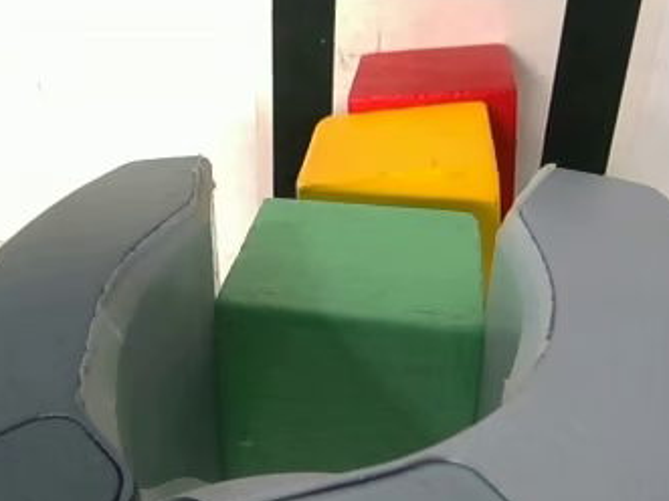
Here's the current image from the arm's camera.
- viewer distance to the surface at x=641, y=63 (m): 0.23
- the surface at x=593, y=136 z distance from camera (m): 0.24
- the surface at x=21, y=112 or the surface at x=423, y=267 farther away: surface at x=21, y=112
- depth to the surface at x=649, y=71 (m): 0.23
